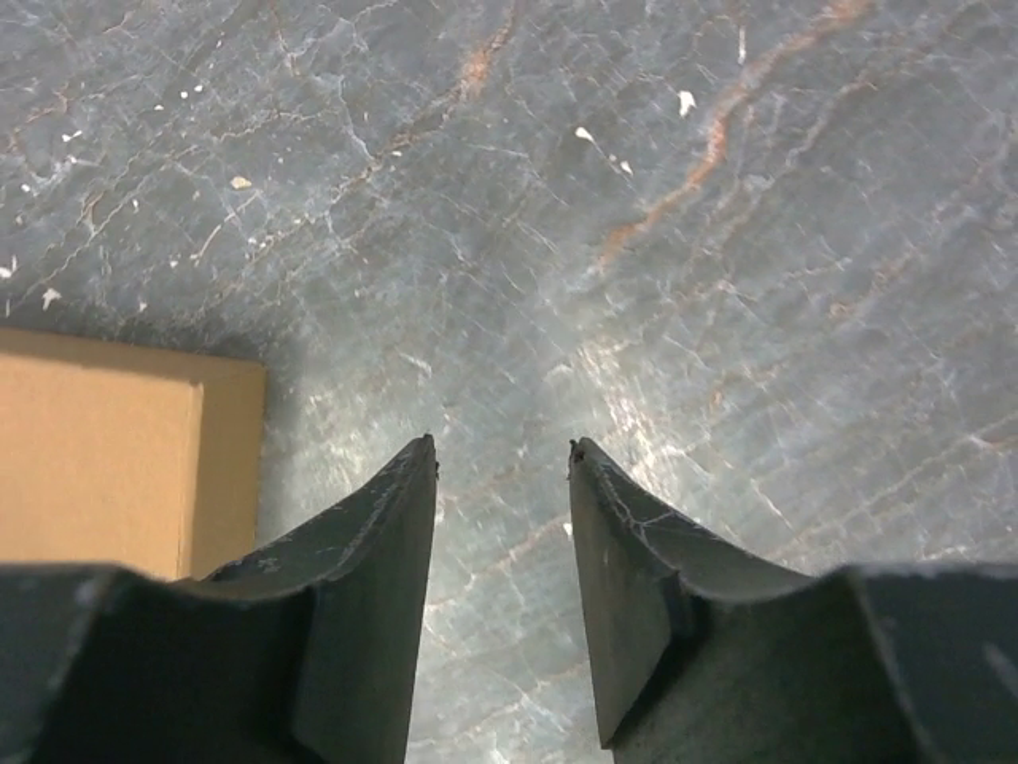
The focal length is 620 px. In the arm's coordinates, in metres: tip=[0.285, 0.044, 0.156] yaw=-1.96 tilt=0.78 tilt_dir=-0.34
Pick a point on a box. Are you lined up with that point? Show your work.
Box: at (132, 444)
Spot straight below the gripper: (519, 384)
Gap right in the image ≈ -0.151 m
Gap up in the image ≈ -0.017 m
Image right, in the arm's axes = (cos(yaw), sin(yaw)) = (cos(-1.96), sin(-1.96)) = (-0.379, -0.925)
Image up, in the arm's axes = (-sin(yaw), cos(yaw)) = (0.925, -0.379)
Move = gap right × image right + gap up × image up = -0.151 × (-0.379, -0.925) + (-0.017) × (0.925, -0.379) = (0.042, 0.146) m
New position = tip + move = (0.285, 0.044) + (0.042, 0.146) = (0.327, 0.190) m
Length of the move = √(0.042² + 0.146²) = 0.152 m
Lined up (within 0.02 m)? 0.152 ≥ 0.02, so no
